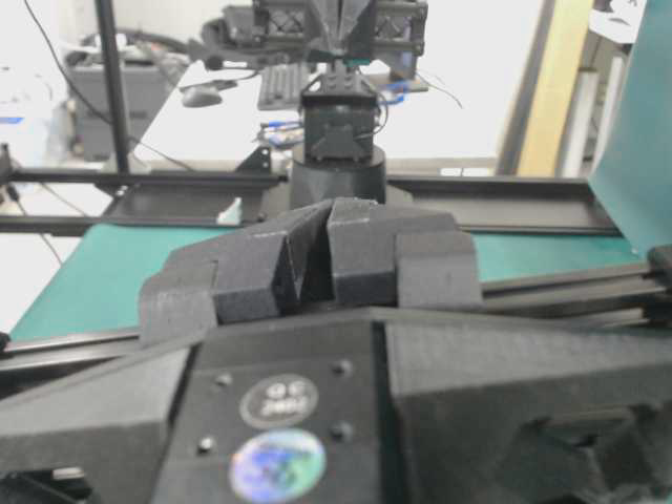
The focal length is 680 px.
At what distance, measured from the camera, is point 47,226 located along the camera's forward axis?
0.81m

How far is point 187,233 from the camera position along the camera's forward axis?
80.3 cm

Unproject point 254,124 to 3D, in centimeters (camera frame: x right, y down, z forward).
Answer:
(-13.2, -23.4, 116.4)

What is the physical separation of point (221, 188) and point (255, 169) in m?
0.09

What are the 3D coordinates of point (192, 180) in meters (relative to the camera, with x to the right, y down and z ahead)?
(-0.186, -0.109, 0.915)

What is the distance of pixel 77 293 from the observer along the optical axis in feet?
2.21

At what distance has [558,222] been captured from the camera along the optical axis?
96.9 cm

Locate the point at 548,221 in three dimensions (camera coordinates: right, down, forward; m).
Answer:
(0.308, -0.057, 0.968)

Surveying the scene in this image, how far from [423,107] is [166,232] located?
0.77 metres

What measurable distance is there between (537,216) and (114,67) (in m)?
0.62

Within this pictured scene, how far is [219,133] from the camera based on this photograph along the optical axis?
3.647 feet

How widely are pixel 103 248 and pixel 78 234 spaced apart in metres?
0.09

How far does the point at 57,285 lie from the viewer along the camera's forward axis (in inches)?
26.82

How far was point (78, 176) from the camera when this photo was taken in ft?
2.94

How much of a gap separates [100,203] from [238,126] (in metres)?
0.32

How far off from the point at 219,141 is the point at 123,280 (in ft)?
1.44

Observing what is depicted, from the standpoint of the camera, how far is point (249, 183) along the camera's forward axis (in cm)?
93.5

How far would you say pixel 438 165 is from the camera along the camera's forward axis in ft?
3.88
